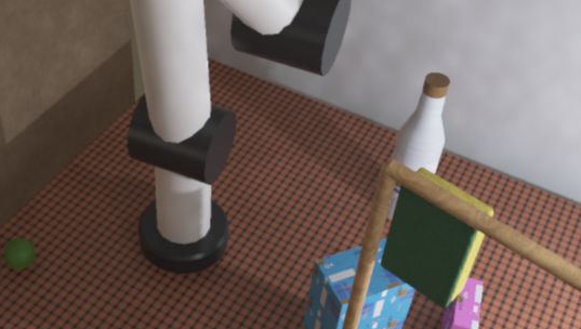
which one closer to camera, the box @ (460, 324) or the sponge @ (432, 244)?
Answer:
sponge
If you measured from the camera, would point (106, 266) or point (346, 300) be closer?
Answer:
point (346, 300)
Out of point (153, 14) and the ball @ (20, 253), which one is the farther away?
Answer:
ball @ (20, 253)
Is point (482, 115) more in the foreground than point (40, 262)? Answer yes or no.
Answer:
No.
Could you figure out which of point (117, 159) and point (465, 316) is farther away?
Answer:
point (117, 159)
